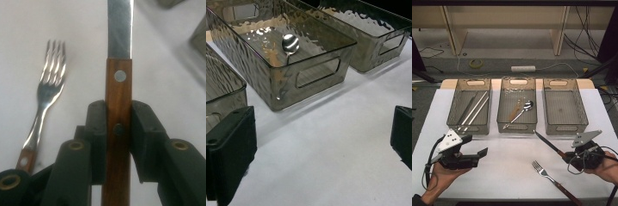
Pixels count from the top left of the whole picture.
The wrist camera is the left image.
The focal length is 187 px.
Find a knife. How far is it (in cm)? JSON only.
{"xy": [118, 64], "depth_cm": 8.9}
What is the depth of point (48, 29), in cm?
20.9
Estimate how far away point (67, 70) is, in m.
0.194
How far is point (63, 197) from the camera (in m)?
0.045
